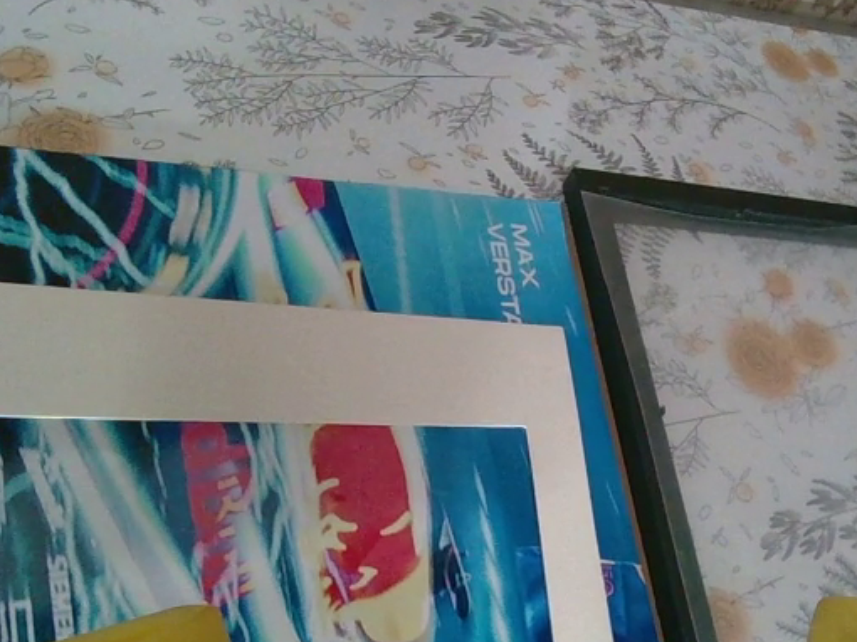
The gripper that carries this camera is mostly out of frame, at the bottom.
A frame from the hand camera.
Counting only the direction the gripper points, the fern-printed table cover at [473, 89] is ahead of the jaw tips by 12.4 inches.
Depth aside, aligning with the fern-printed table cover at [473, 89] needs a move of 0.8 inches left and 2.6 inches up.
The arm brings its fingertips to the blue poster at [51, 219] by translating the gripper 6.8 inches left, 1.0 inches up and 7.0 inches forward.
